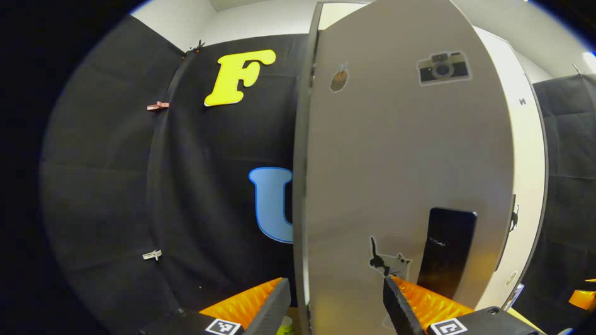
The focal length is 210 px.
Guess how far pixel x=218, y=138 is from the lens.
A: 73.6cm
B: 34.2cm
C: 341.9cm
D: 158.6cm
A: 73.6cm
Is pixel x=396, y=286 nearer to the camera than pixel x=315, y=286, or the other way round?
A: pixel x=315, y=286
B: pixel x=396, y=286
B: pixel x=396, y=286
From where the camera stands, is pixel x=400, y=313 or pixel x=289, y=262 closer?
A: pixel x=289, y=262
B: pixel x=400, y=313
B: pixel x=400, y=313
In this picture, how far from the camera is pixel x=250, y=193?
A: 34.4cm
B: 69.9cm
B: 69.9cm
Could you estimate how far pixel x=279, y=151 is from the camera?
A: 69.8cm
B: 39.9cm
C: 22.8cm
D: 122.3cm
A: 69.8cm
What is the distance between pixel x=315, y=286 and pixel x=250, y=193, measured point to point?
A: 91.9cm
B: 47.4cm
B: 47.4cm
Based on this photo, what's the distance between pixel x=289, y=262 and pixel x=218, y=138?
A: 59.3cm
B: 120.8cm
A: 59.3cm
